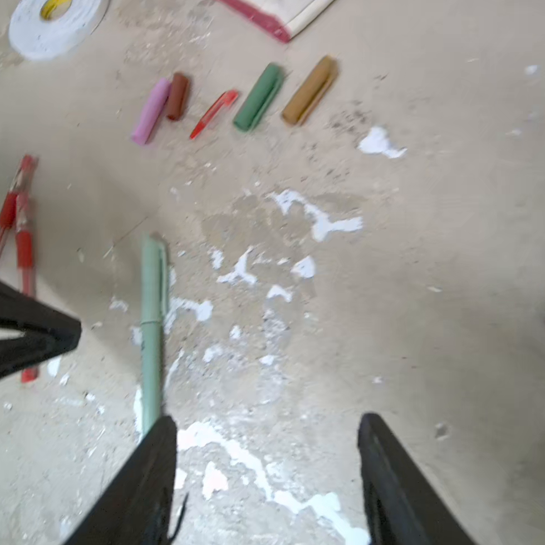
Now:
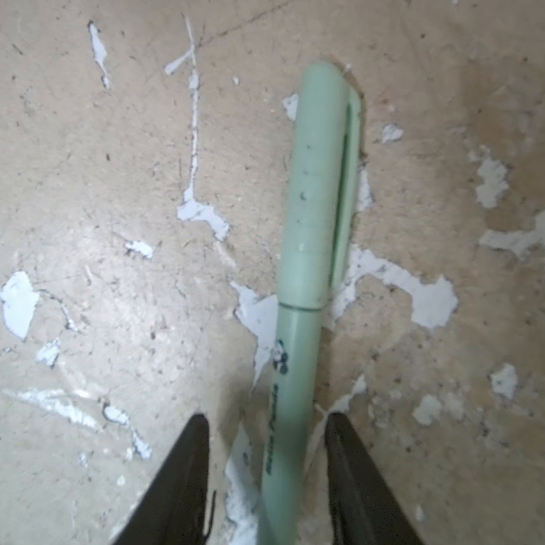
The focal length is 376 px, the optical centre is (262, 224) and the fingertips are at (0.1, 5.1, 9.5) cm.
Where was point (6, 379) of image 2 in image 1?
[48, 396]
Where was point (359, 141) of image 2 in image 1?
[167, 259]
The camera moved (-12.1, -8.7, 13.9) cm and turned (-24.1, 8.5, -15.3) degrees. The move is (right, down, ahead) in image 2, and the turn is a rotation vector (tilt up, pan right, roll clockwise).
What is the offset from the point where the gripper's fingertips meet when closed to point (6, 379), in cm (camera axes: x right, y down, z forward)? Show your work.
Match in image 1: (48, 396)
Lens distortion: small
Without the rotation = (48, 396) rotated by (24.1, -8.5, 15.3) degrees = (-34, 167)
Parallax in y = 167 − 379 = -212 px
Pixels from centre = 167 − 224 = -57 px
Depth = (focal length × move down − pixels from centre × move ahead) / parallax = (376 × (-8.7) − (-57) × 13.9) / (-212) = (-3271.2 − (-792.3)) / (-212) = -2478.9 / (-212) = 11.7 cm
Right of the camera ≈ -8.0 cm
Down from the camera ≈ 4.5 cm
From the fingertips = (right, down, depth) − fingertips = (-8.0, 4.5, 11.7) − (0.1, 5.1, 9.5) = (-8.1, -0.6, 2.2) cm
Between the fingers? no
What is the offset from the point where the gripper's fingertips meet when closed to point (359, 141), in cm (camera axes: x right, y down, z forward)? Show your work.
Match in image 1: (167, 259)
Lens distortion: small
Without the rotation = (167, 259) rotated by (24.1, -8.5, 15.3) degrees = (112, 56)
Parallax in x = 112 − 359 = -247 px
Pixels from centre = 112 − 262 = -150 px
Depth = (focal length × move right − pixels from centre × move ahead) / parallax = (376 × (-12.1) − (-150) × 13.9) / (-247) = (-4549.6 − (-2085)) / (-247) = -2464.6 / (-247) = 10.0 cm
Right of the camera = (x − centre x) × depth / focal length = (359 − 262) × 10.0 / 376 = 2.6 cm
Down from the camera = (y − centre y) × depth / focal length = (141 − 224) × 10.0 / 376 = -2.2 cm
From the fingertips = (right, down, depth) − fingertips = (2.6, -2.2, 10.0) − (0.1, 5.1, 9.5) = (2.5, -7.3, 0.5) cm
Between the fingers? no
